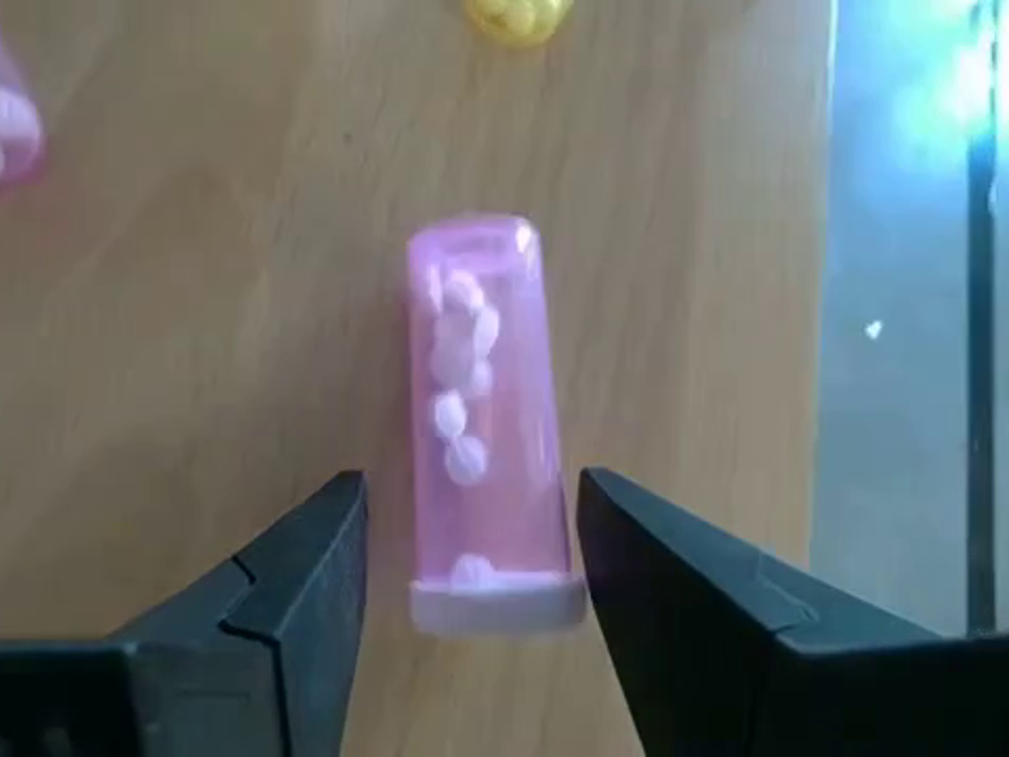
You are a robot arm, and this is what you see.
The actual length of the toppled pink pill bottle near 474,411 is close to three inches.
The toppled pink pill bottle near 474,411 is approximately one inch in width.
